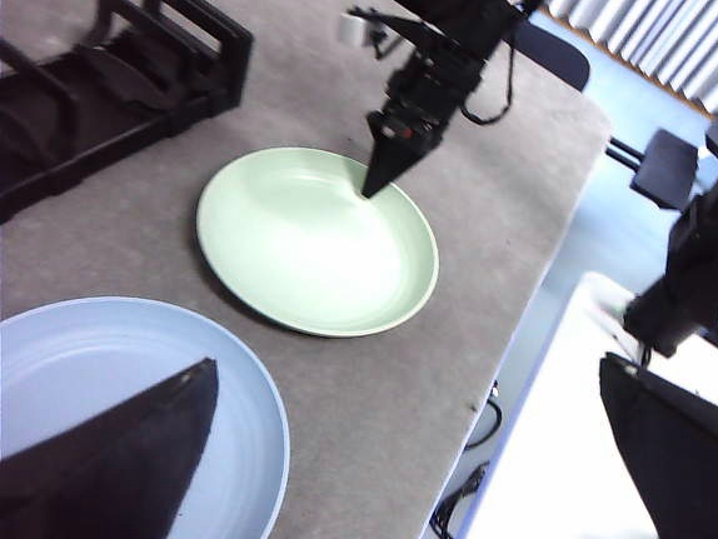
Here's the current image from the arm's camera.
Horizontally in the photo, is the path from the green plate at column 332, row 261 to the blue plate at column 79, row 355 to the right or to the left?
left

If the robot picked up the blue plate at column 79, row 355 and carried it over to the green plate at column 332, row 261, would it move up or down in the image?
up

